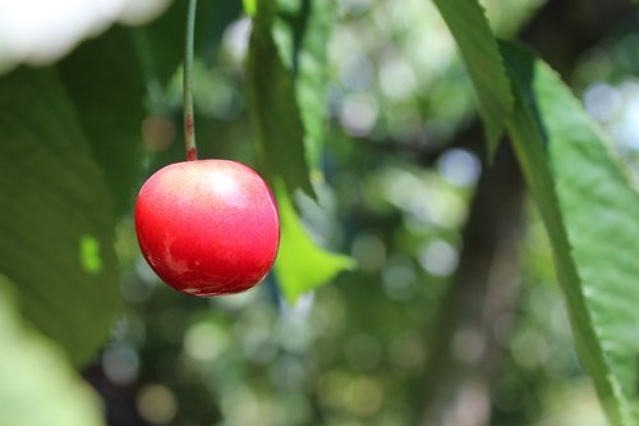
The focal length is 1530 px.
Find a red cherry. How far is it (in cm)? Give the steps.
Position in the image: (207, 227)
Endpoints: (138, 196), (275, 255)
Size in pixels = √((275 − 138)² + (255 − 196)²) = 149 px
Physical size ≈ 2.2 cm
Distance = focal length × physical size ÷ size in pixels = 1530 × 2.2 ÷ 149 = 22.6 cm
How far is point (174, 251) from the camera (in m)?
0.224
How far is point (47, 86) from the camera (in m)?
0.279
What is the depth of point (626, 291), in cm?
26.0
